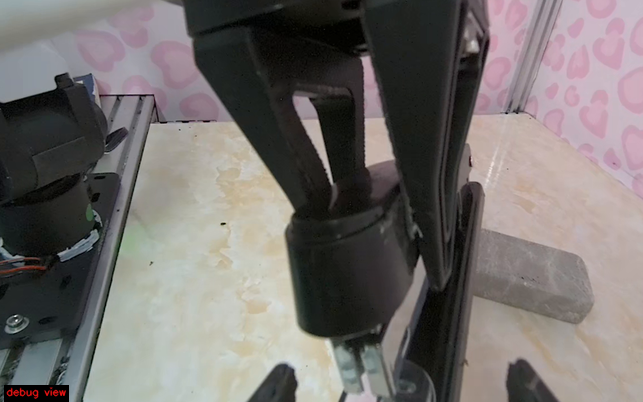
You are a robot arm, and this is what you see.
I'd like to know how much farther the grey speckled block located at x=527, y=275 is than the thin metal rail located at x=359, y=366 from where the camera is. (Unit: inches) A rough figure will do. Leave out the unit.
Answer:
10
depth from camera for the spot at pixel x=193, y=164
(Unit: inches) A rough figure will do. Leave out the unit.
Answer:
21
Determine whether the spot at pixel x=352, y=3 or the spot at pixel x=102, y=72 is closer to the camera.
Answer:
spot at pixel x=352, y=3
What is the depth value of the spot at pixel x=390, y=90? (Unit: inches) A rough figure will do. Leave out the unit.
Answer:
3
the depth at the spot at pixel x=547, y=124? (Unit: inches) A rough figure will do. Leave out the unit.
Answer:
29
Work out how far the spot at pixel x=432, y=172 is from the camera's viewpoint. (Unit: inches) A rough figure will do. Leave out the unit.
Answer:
4
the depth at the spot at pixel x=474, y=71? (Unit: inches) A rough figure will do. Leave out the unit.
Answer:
4
